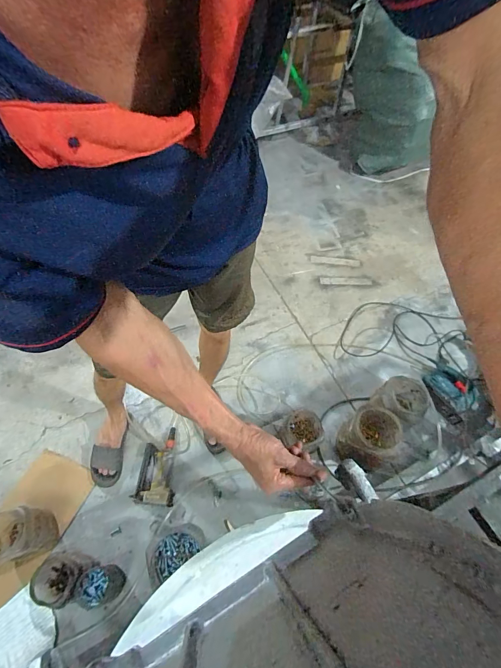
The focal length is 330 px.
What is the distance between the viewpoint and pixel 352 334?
4.969 ft

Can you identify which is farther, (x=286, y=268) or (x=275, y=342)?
(x=286, y=268)

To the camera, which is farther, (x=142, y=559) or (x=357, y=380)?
(x=357, y=380)

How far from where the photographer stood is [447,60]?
0.177 meters

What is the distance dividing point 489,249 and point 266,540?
1.837 feet

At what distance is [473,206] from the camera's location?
0.148 metres

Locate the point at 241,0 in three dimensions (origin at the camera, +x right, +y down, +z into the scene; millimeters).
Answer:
(-5, -165, 168)

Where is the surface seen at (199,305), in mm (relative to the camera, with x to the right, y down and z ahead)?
(-125, -70, 821)

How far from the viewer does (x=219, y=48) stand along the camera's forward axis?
17.9 cm

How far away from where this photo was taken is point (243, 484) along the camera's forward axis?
1156mm

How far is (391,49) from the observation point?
5.641 ft

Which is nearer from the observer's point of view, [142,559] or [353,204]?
[142,559]

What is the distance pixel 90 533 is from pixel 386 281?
64.24 inches

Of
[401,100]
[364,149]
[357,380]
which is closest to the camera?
[357,380]

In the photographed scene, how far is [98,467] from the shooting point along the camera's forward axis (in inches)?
45.63

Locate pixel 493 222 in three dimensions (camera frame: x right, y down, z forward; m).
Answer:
(0.101, -0.046, 0.140)

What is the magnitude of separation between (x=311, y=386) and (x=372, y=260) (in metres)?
0.840

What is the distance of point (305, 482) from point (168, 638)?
251 mm

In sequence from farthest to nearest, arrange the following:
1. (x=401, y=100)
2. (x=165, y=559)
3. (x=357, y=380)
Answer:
(x=401, y=100) → (x=357, y=380) → (x=165, y=559)

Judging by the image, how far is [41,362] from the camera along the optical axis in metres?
1.361

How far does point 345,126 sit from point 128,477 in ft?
7.952

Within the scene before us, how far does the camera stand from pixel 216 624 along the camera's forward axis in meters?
0.385

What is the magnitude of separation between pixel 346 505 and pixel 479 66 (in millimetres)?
457
